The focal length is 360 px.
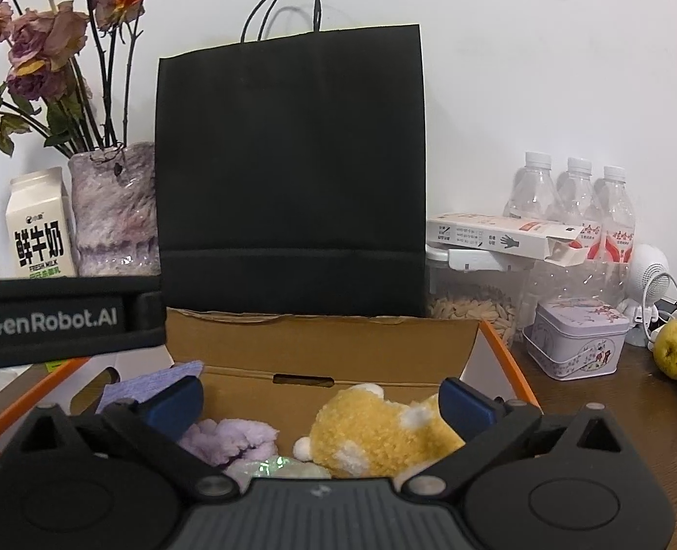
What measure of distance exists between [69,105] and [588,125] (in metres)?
0.606

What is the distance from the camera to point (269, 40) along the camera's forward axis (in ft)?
0.895

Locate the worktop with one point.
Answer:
(617,409)

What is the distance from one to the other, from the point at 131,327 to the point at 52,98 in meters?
0.325

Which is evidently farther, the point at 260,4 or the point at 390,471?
the point at 260,4

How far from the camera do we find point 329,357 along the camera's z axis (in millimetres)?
325

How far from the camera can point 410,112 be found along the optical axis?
269 millimetres

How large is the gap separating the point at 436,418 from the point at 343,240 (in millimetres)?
177

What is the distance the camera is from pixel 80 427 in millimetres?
67

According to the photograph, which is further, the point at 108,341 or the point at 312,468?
the point at 312,468

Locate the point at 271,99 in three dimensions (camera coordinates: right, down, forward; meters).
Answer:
(-0.057, -0.153, 0.285)

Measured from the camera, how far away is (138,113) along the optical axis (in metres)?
0.396

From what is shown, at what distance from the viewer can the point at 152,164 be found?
32.4 cm

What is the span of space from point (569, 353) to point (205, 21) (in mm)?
568

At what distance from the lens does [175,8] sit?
0.349 meters

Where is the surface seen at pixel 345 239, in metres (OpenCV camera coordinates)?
(0.006, -0.030, 0.311)

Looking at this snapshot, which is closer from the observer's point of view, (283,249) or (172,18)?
(283,249)

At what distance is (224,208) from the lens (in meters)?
0.316
